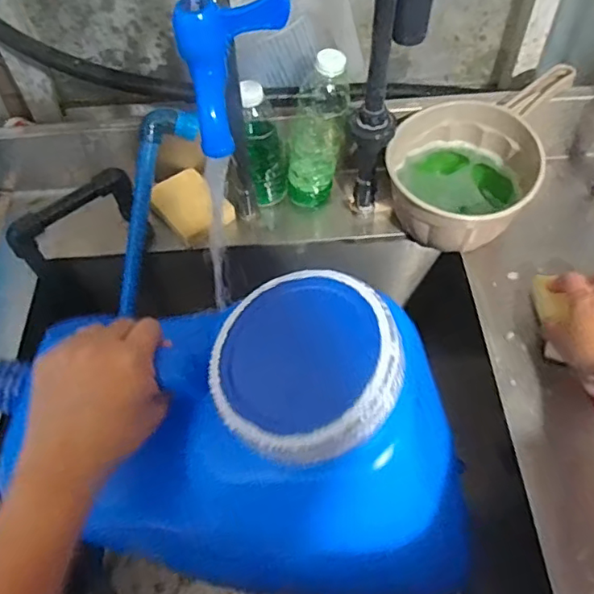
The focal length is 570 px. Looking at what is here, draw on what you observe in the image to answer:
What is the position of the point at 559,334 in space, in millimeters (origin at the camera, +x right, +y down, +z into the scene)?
(264, 37, 579)

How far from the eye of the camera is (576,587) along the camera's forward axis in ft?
1.685

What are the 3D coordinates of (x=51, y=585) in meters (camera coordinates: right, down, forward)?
(-0.138, 0.160, 0.331)

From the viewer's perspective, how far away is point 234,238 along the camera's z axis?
75.3 centimetres

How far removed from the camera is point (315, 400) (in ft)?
1.080

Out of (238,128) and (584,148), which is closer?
(238,128)

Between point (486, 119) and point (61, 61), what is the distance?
518 mm

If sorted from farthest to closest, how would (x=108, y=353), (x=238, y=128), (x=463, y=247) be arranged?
1. (x=463, y=247)
2. (x=238, y=128)
3. (x=108, y=353)

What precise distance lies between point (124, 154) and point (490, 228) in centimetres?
46.6

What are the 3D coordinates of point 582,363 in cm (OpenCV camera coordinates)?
(26.5, 6.0, 53.8)

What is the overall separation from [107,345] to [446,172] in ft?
1.677

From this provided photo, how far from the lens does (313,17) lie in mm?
623

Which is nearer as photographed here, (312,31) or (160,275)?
(312,31)

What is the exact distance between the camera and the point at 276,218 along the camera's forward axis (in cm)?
79.2

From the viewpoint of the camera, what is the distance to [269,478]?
358 millimetres

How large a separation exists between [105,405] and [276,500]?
0.409 feet

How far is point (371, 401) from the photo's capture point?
12.49 inches

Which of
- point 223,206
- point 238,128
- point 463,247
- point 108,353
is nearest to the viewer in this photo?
point 108,353

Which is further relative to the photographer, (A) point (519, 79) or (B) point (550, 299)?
(A) point (519, 79)

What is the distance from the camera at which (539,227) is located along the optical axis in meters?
0.727

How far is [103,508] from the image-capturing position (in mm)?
412

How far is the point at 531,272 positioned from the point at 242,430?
1.526 feet

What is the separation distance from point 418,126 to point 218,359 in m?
0.459
